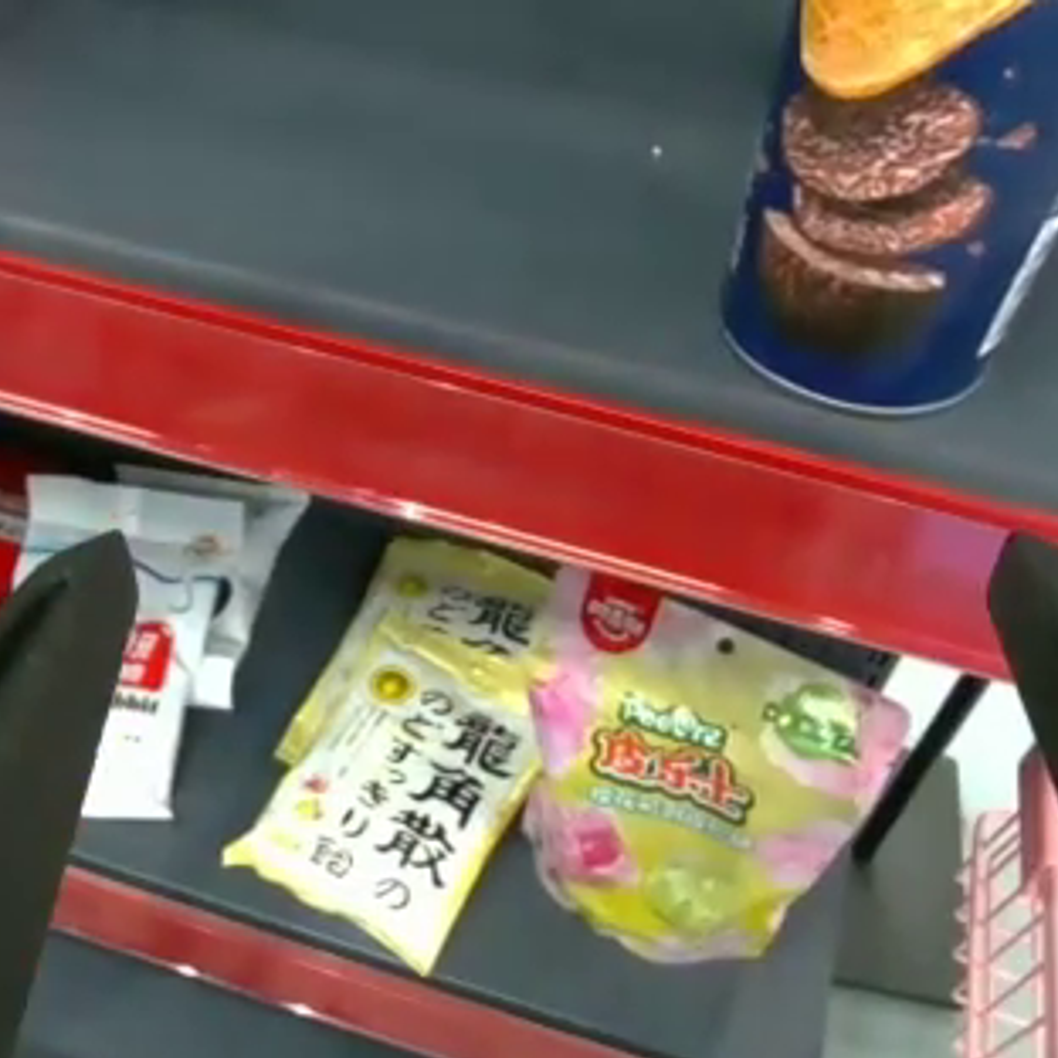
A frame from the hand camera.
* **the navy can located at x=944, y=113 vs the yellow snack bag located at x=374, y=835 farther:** yellow snack bag
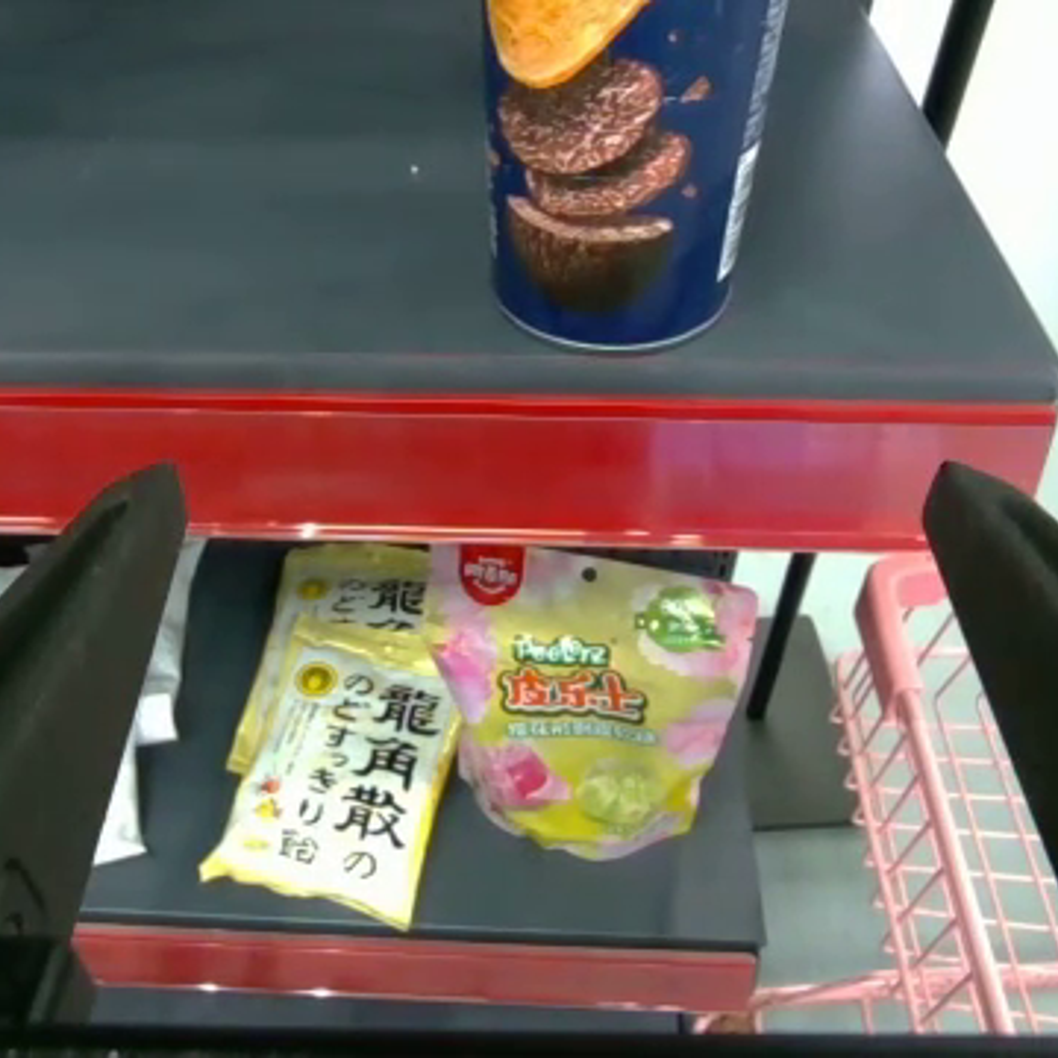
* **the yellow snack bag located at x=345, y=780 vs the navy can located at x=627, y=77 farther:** yellow snack bag
